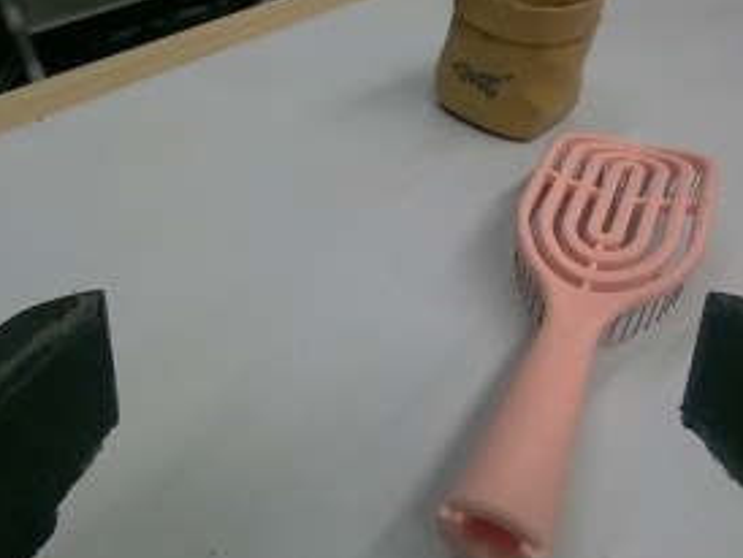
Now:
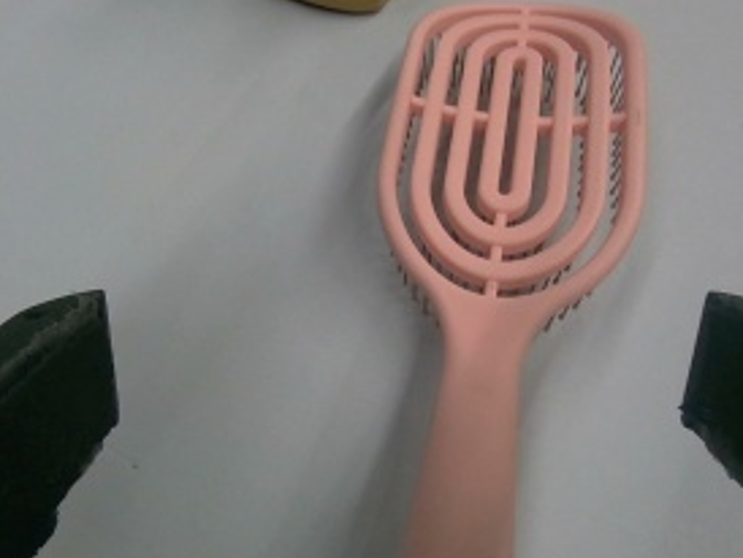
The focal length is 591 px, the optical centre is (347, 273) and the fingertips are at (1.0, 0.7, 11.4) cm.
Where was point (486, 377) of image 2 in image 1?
[571, 332]
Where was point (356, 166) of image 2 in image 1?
[496, 223]
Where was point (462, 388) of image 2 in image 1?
[552, 335]
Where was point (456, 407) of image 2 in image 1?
[547, 344]
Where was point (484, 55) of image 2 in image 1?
[603, 161]
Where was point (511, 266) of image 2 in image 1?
[602, 274]
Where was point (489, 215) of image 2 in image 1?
[592, 243]
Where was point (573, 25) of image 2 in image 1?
[670, 156]
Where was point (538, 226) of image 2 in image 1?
[625, 254]
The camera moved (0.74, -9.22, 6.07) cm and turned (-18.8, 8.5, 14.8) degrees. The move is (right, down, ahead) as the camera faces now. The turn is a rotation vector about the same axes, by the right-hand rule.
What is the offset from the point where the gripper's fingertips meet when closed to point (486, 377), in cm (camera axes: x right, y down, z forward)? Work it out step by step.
Match in image 1: (571, 332)
Lens distortion: small
With the camera's turn undone = (571, 332) rotated by (18.8, -8.5, -14.8) degrees = (464, 91)
Disparity in y = 91 − 377 = -286 px
Pixels from centre = 91 − 273 = -182 px
Depth = (focal length × move down − pixels from centre × move ahead) / disparity = (591 × (-9.22) − (-182) × 6.07) / (-286) = (-5449.02 − (-1104.74)) / (-286) = -4344.28 / (-286) = 15.2 cm
Right of the camera = (x − centre x) × depth / focal length = (486 − 347) × 15.2 / 591 = 3.6 cm
Down from the camera = (y − centre y) × depth / focal length = (377 − 273) × 15.2 / 591 = 2.7 cm
Offset = (right, down, depth) − fingertips = (3.6, 2.7, 15.2) − (1.0, 0.7, 11.4) = (2.6, 2.0, 3.8) cm
If I closed now, would that point be between the fingertips? no
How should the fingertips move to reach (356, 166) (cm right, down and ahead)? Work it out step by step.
Match in image 1: (496, 223)
Lens distortion: small
With the camera's turn undone = (496, 223) rotated by (18.8, -8.5, -14.8) degrees = (370, -9)
Disparity in y = -9 − 166 = -175 px
Pixels from centre = -9 − 273 = -282 px
Depth = (focal length × move down − pixels from centre × move ahead) / disparity = (591 × (-9.22) − (-282) × 6.07) / (-175) = (-5449.02 − (-1711.74)) / (-175) = -3737.28 / (-175) = 21.4 cm
Right of the camera = (x − centre x) × depth / focal length = (356 − 347) × 21.4 / 591 = 0.3 cm
Down from the camera = (y − centre y) × depth / focal length = (166 − 273) × 21.4 / 591 = -3.9 cm
Offset = (right, down, depth) − fingertips = (0.3, -3.9, 21.4) − (1.0, 0.7, 11.4) = (-0.7, -4.6, 10.0) cm
If I closed now, would that point be between the fingertips? no
